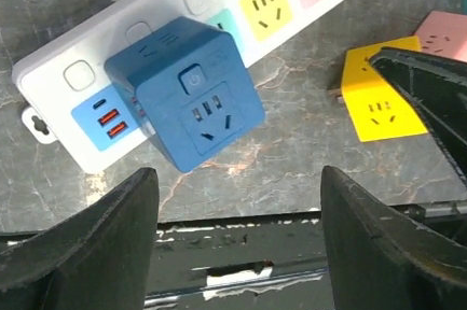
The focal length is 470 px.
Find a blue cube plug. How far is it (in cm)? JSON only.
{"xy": [177, 70], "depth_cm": 23.1}
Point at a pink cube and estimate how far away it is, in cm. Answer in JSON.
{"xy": [453, 34], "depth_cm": 40.5}
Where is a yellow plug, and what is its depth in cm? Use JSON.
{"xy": [383, 117], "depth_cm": 36.8}
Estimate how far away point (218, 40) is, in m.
0.24
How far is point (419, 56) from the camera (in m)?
0.18
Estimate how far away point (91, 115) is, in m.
0.28
